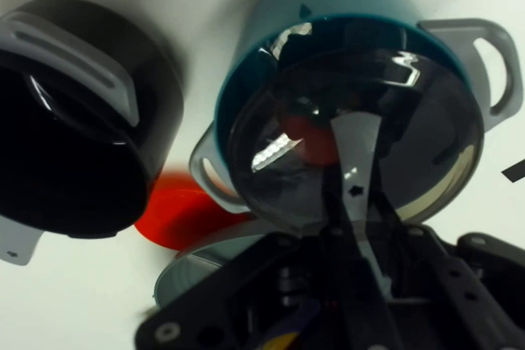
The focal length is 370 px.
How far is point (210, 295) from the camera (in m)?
0.096
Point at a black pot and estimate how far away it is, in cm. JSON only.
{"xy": [72, 95], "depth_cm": 14.9}
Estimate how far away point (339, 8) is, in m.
0.132
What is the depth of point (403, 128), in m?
0.151
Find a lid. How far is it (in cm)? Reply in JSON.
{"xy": [364, 113], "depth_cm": 14.5}
